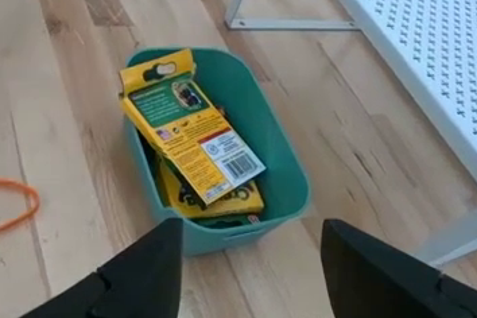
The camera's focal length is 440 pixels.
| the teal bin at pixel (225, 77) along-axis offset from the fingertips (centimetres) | 26.8 |
